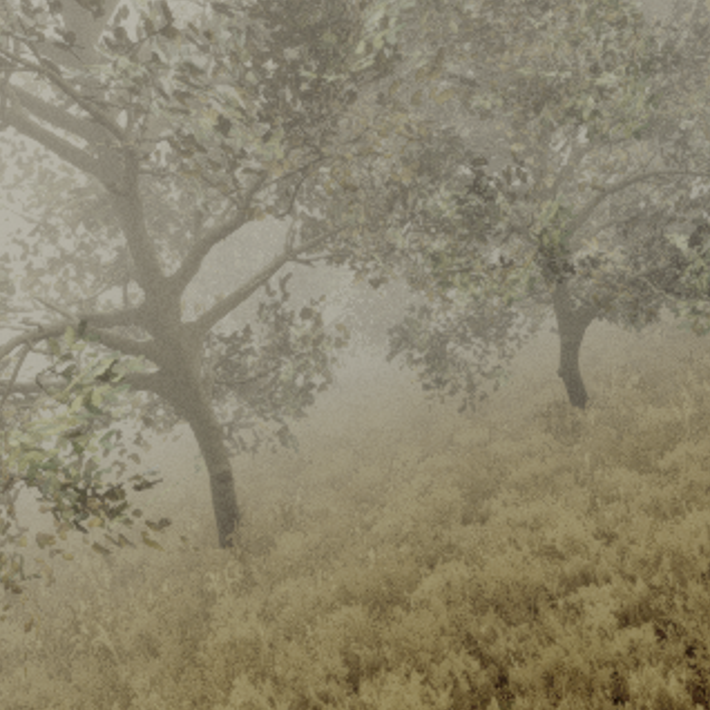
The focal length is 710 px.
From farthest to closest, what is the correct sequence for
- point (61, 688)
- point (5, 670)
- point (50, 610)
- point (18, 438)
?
point (50, 610) → point (5, 670) → point (61, 688) → point (18, 438)

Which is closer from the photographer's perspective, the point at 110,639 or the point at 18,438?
the point at 18,438

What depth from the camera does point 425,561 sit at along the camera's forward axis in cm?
786

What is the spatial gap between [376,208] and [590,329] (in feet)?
54.1

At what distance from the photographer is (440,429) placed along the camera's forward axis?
45.4 feet

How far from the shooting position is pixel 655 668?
4.09 meters

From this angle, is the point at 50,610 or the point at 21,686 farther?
the point at 50,610

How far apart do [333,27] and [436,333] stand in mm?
8284

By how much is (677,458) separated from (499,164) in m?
9.72

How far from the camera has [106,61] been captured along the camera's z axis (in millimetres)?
10519

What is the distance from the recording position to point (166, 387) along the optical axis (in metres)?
10.1

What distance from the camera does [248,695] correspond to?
5.19m

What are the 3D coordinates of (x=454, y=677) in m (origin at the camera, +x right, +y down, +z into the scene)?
(0.73, 2.36, 5.09)

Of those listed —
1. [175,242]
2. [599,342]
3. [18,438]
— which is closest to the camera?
[18,438]

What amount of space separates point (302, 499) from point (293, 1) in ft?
26.9

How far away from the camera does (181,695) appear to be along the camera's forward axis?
5.79m

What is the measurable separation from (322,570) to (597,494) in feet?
11.0

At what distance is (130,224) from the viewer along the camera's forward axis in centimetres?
1017

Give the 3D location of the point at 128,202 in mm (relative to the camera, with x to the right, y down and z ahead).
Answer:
(-2991, -2014, 9786)

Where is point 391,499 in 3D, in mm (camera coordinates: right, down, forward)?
(547, 2085, 10174)

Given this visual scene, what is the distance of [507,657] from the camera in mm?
5348

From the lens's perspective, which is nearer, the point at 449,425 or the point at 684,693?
the point at 684,693

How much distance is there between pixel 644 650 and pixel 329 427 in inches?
602
